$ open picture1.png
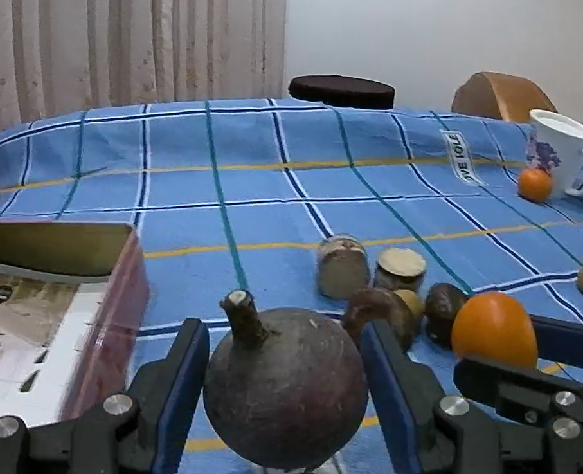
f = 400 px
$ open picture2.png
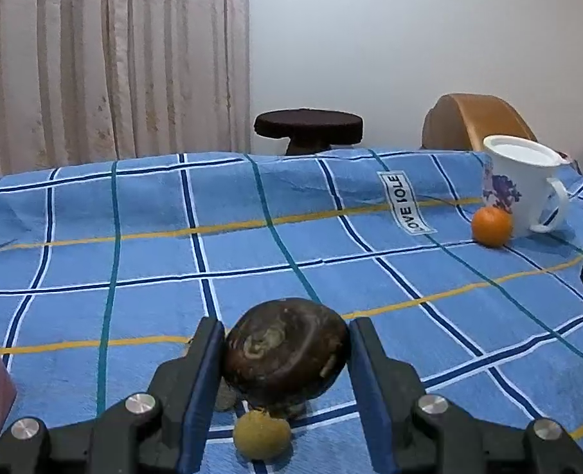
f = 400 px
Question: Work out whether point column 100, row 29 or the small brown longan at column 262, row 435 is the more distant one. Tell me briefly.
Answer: Point column 100, row 29, it's more distant.

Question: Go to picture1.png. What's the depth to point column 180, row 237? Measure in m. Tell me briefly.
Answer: The depth is 0.304 m.

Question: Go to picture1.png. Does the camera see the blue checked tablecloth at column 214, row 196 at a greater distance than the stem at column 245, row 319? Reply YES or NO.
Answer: YES.

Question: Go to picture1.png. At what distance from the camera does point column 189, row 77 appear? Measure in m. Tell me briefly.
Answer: Point column 189, row 77 sits about 1.653 m away.

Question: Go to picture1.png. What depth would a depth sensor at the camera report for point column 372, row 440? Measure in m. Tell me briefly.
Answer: Looks like 0.162 m.

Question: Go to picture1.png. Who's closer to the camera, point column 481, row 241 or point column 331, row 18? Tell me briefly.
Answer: Point column 481, row 241 is the nearer one.

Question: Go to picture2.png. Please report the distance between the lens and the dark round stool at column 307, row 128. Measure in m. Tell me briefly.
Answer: It's roughly 2.074 m from the lens.

